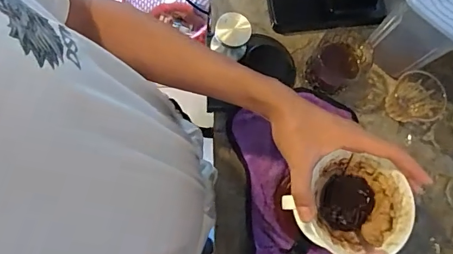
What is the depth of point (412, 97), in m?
0.600
